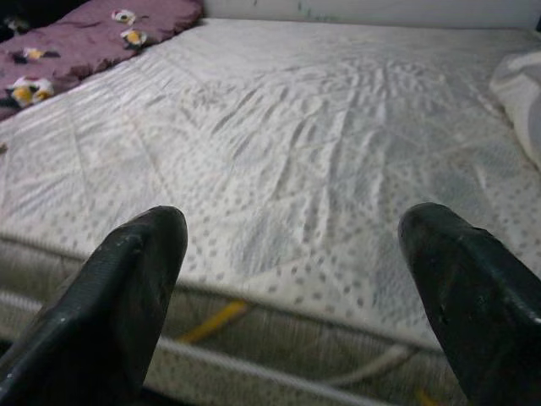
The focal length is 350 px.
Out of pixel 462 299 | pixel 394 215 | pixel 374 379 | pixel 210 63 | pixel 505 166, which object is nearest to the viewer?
pixel 462 299

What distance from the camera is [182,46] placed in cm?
108.0

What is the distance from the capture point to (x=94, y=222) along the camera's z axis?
0.409m

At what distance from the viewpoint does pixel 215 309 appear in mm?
324

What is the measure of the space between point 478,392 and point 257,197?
37.9 centimetres

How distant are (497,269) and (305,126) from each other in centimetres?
56.1

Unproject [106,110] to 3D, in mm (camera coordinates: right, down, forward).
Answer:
(-329, -184, 685)

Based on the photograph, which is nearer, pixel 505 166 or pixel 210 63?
pixel 505 166

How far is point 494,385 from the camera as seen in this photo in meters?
0.063

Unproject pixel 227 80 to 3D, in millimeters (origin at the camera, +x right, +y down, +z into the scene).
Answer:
(-102, -287, 809)

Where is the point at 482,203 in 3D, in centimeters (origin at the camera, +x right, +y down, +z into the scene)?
(27.1, 0.1, 43.9)

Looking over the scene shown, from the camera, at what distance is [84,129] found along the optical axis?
2.020 ft

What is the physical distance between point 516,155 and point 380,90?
1.012 feet

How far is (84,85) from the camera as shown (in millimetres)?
808

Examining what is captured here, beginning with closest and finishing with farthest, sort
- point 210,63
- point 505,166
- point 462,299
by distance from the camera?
point 462,299 < point 505,166 < point 210,63

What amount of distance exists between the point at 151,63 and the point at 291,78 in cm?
40.4

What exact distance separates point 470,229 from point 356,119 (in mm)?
583

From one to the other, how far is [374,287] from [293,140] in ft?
1.002

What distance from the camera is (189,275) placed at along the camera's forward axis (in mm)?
339

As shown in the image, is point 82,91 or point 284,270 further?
point 82,91

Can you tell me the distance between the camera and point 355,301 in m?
0.312

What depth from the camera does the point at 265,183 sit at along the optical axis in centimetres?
46.4

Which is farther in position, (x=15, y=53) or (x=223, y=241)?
(x=15, y=53)
